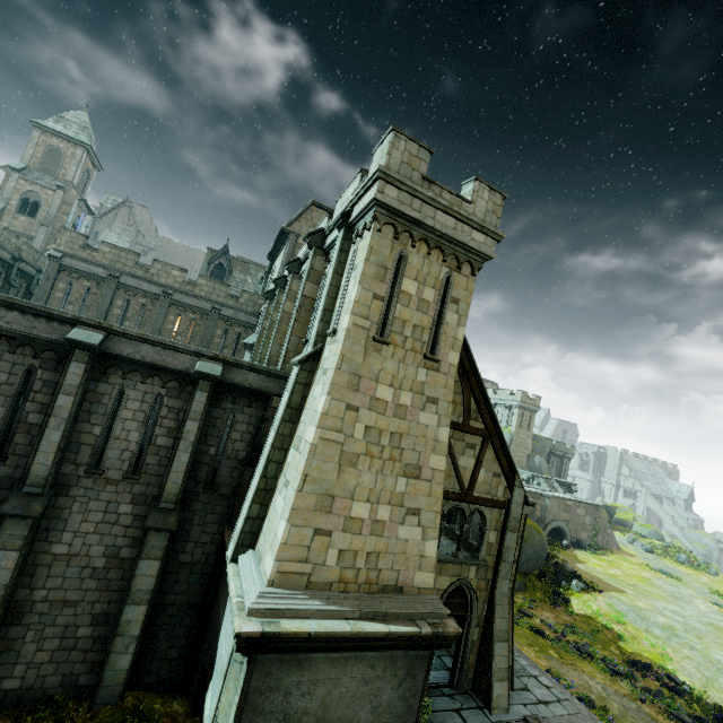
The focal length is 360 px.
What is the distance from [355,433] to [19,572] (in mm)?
9449

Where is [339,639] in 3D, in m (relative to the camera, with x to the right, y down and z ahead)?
(-0.46, 5.85, 7.59)

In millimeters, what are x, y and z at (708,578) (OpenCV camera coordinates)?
(37687, 23593, 39219)

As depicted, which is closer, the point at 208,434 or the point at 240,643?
the point at 240,643

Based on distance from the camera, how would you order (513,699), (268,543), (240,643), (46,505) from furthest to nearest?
(513,699), (46,505), (268,543), (240,643)

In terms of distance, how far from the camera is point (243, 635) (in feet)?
22.3

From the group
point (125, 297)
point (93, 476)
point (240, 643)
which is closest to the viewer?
point (240, 643)

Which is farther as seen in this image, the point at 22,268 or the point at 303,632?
the point at 22,268

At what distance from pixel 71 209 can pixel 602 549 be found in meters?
71.9

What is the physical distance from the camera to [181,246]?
252ft

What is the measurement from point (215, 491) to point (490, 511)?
9.75 m

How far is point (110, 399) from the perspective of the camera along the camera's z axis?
10617mm

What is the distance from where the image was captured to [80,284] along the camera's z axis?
23172mm

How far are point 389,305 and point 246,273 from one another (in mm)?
40688

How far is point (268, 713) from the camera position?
23.6ft

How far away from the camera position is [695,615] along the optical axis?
26.7 m

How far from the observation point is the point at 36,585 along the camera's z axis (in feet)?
31.7

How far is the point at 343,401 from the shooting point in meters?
8.79

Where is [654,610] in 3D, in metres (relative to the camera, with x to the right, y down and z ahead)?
(20.65, 17.55, 25.47)

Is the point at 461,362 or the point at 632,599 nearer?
the point at 461,362

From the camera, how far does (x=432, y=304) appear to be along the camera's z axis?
32.8 ft

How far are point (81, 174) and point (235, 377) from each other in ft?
159

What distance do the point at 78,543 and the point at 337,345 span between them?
919 cm
